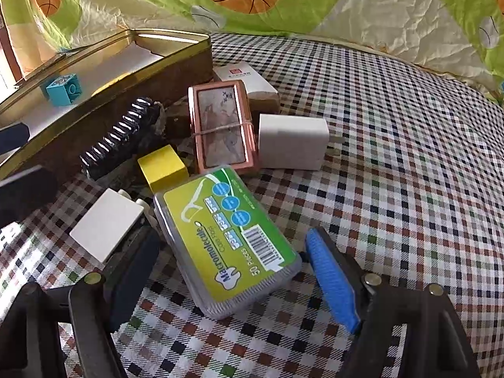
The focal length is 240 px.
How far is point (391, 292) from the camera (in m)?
0.060
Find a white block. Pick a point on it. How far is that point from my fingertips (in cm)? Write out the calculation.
Where the fingertips would meet: pixel (233, 231), depth ~ 12.9 cm
White block: pixel (290, 142), depth ~ 15.2 cm
Ahead = object depth - fingertip depth = 15.2 - 12.9 = 2.3 cm
Right of the fingertips ~ 3.7 cm
Down from the fingertips ~ -5.1 cm
Total distance = sqrt(ahead**2 + right**2 + down**2) = sqrt(2.3**2 + 3.7**2 + (-5.1)**2) = 6.7 cm
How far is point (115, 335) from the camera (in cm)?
9.5
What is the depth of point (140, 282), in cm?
8.4
